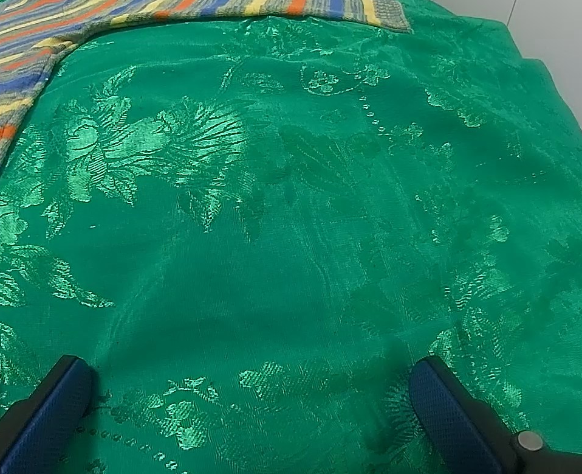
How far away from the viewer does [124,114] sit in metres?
0.154

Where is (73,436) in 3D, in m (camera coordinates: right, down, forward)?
(-0.058, 0.054, 0.078)

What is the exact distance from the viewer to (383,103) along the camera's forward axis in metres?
0.175

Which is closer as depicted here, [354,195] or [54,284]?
[54,284]

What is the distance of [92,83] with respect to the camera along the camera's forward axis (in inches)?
6.72

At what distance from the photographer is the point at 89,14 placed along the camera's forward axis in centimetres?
22.9

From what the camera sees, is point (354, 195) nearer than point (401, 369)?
No

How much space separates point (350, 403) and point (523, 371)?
66 mm

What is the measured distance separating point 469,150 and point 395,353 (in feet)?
0.364

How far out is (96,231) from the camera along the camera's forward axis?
11.7 centimetres

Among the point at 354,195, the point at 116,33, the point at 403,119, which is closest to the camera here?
the point at 354,195

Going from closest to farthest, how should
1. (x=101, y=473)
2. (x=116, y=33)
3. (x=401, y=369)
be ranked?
(x=101, y=473) → (x=401, y=369) → (x=116, y=33)

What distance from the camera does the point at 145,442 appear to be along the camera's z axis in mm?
81

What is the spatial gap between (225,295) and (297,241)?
0.031 metres

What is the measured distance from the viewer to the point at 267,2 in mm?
238

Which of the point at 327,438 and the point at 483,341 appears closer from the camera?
the point at 327,438

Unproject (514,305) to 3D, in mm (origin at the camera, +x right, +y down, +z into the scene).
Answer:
(85, 24, 120)

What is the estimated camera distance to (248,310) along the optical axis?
0.108m

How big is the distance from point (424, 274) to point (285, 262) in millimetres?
49

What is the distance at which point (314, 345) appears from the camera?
0.105m

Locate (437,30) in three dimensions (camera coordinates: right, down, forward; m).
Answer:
(0.126, -0.171, 0.259)

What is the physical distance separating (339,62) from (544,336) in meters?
0.169

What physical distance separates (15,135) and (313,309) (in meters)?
0.165
